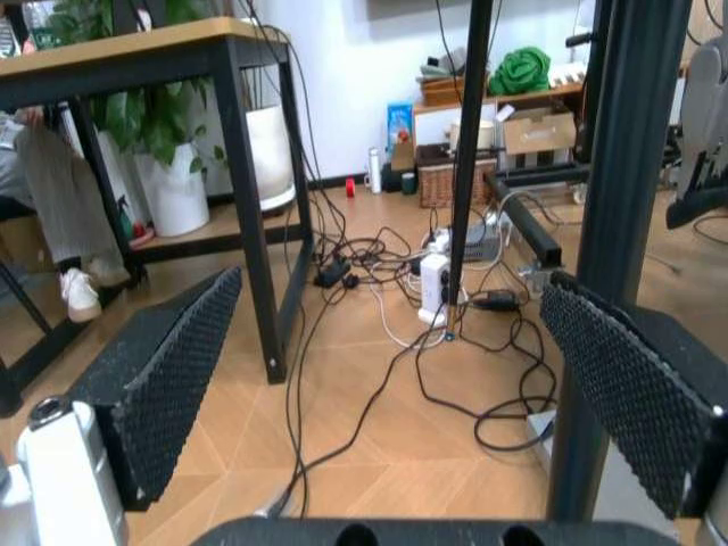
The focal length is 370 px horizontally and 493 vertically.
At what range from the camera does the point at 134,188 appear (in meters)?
2.397

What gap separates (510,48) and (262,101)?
168.0cm

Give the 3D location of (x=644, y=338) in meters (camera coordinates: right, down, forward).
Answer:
(0.065, 0.011, 0.085)

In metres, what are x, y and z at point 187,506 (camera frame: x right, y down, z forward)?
(-0.405, 0.396, 0.839)

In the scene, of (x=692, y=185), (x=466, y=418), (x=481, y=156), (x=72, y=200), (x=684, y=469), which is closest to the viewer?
(x=684, y=469)

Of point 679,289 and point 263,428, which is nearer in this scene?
point 263,428

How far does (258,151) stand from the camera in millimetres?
2222

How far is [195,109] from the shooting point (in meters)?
2.405

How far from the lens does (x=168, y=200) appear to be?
226.9 cm

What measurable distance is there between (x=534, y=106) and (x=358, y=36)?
45.71 inches

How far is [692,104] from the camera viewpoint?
3.623 feet

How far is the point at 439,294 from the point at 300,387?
0.498 meters

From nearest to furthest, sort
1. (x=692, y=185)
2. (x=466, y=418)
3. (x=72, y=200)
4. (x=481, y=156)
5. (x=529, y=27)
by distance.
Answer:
1. (x=466, y=418)
2. (x=692, y=185)
3. (x=72, y=200)
4. (x=481, y=156)
5. (x=529, y=27)

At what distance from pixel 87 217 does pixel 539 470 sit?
1.637m

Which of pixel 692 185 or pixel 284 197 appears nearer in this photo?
pixel 692 185

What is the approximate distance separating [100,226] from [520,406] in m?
1.579

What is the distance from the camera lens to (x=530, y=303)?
4.206 feet

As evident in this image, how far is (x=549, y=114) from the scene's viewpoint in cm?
211.3

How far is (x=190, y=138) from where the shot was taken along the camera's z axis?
226.3cm

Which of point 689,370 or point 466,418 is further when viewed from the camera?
point 466,418

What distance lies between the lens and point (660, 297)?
1208 mm

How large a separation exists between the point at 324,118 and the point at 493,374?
6.560 ft

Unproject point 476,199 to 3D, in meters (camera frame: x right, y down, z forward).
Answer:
(0.618, -0.315, 2.030)
